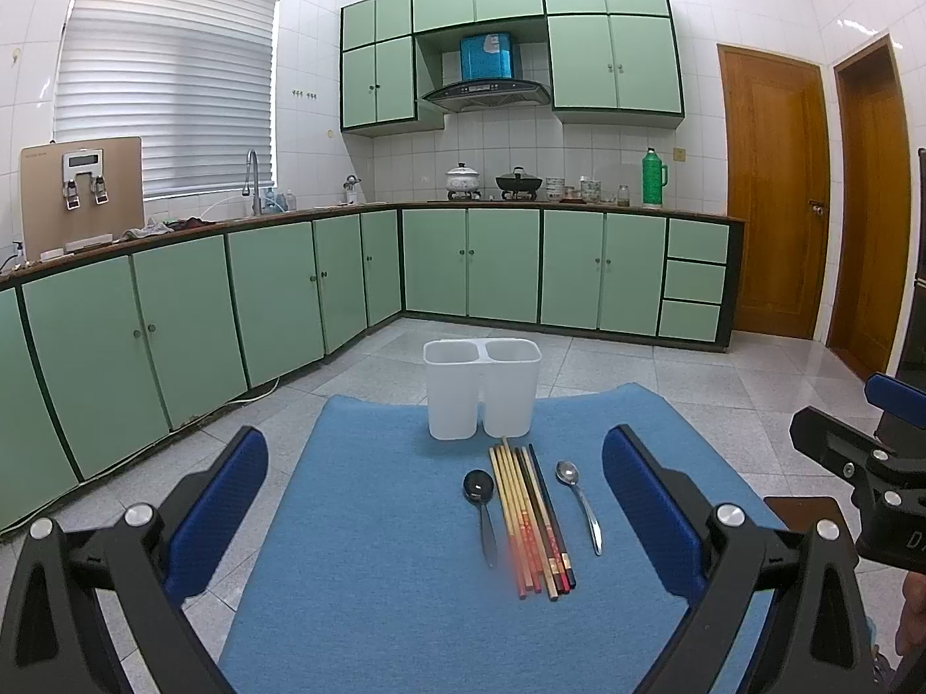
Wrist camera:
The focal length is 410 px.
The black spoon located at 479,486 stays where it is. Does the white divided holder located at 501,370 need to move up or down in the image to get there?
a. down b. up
a. down
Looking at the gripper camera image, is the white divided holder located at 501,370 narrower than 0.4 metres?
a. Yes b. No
a. Yes
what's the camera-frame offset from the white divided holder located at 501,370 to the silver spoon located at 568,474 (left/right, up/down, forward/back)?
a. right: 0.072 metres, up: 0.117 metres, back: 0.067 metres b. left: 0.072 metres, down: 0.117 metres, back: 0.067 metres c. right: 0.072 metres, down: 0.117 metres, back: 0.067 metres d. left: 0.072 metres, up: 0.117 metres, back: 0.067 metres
c. right: 0.072 metres, down: 0.117 metres, back: 0.067 metres
